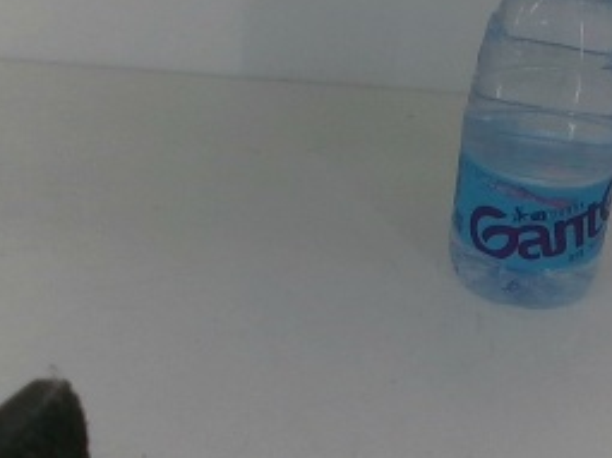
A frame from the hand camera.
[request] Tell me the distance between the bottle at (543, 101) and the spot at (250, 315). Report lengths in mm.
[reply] About 141 mm, straight-line.
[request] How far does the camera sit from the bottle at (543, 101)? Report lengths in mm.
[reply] Close to 402 mm.
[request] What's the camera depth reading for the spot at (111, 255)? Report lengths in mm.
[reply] That's 464 mm.
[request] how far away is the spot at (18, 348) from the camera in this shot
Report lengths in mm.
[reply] Its depth is about 405 mm.
